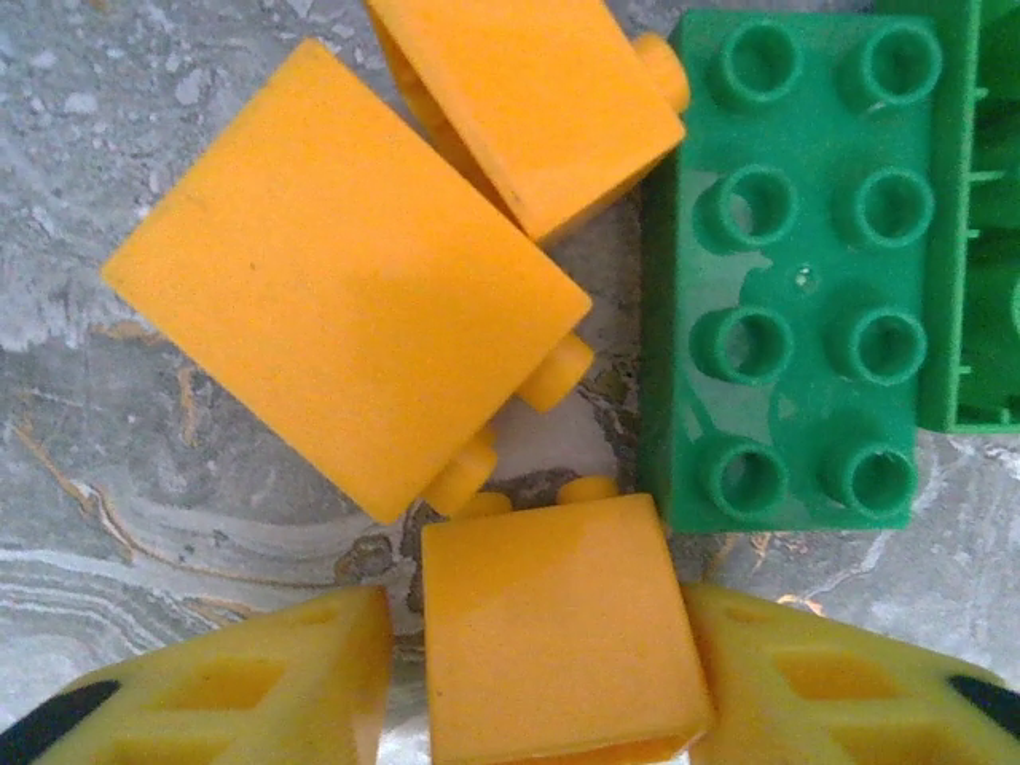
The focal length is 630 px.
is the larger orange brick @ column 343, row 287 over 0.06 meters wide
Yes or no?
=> No.
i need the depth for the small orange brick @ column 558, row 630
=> The depth is 7.4 centimeters.
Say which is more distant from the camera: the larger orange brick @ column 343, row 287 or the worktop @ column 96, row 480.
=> Probably the worktop.
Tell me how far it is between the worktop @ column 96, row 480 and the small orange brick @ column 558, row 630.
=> Approximately 7.3 centimeters.
